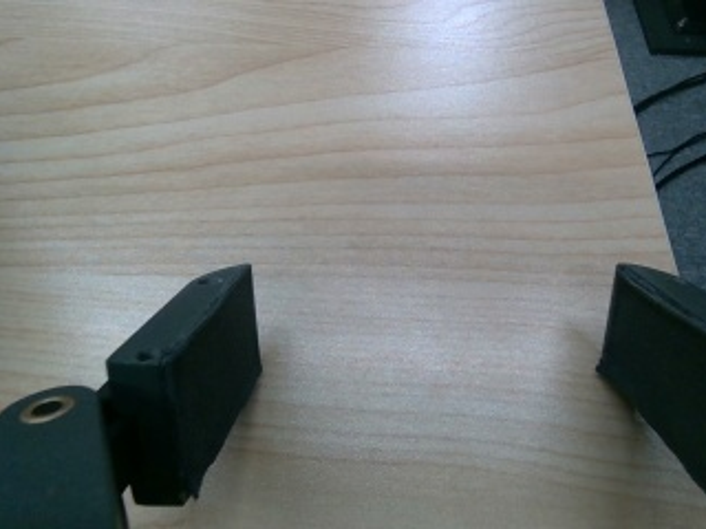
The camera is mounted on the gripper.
[request] Compute the depth of the spot at (208, 463) in camera coordinates.
[reply] 74 millimeters
[request] Of the spot at (49, 272) and the spot at (448, 76), which is a longer way from the camera?
[reply] the spot at (448, 76)
[request] Compute the depth of the spot at (539, 225) in camera coordinates.
[reply] 117 millimeters
[request] Work out how far the spot at (409, 258) is from the camera's viewpoint.
[reply] 116 millimeters
[request] Find the depth of the spot at (272, 243).
[reply] 121 millimeters
[request] For this image, determine the depth of the spot at (234, 411).
[reply] 89 millimeters
[request] What's the 3D distance the spot at (539, 225) to the spot at (234, 411)?
[reply] 82 millimeters
